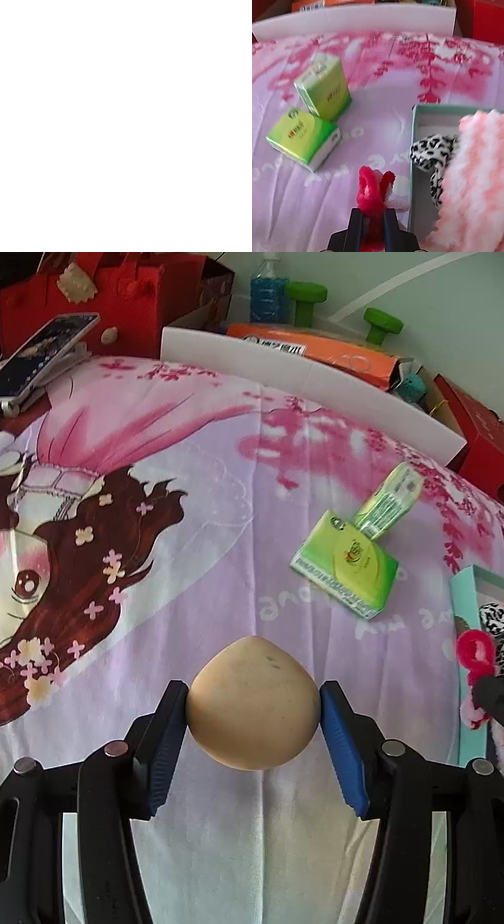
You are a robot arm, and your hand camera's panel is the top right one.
**Which sits in front relative to the camera, the leopard-print scrunchie near (430, 153) or the pink-and-white fluffy cloth near (487, 177)? Answer in JSON.**
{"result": "pink-and-white fluffy cloth"}

**Distance of the point at (438, 98) from the lens (mm)? Answer in JSON.**
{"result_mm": 233}

**Which is nearer to us in this shot, the red scrunchie near (372, 211) or the point at (396, 21)? Answer in JSON.**
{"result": "red scrunchie near (372, 211)"}

**What is the Euclidean distance between the red scrunchie near (372, 211) and the pink-and-white fluffy cloth near (487, 177) (mm)? Answer in JSON.**
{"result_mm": 71}

**Straight-line distance, the point at (498, 5) to the leopard-print scrunchie near (430, 153) (mm)? Answer in JSON.**
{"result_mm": 374}

**Need depth of the point at (473, 232) from the camera. (in mm) Answer in JSON.**
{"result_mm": 100}

**At what distance from the camera does the point at (358, 122) appear (mm)? Answer in JSON.**
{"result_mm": 223}

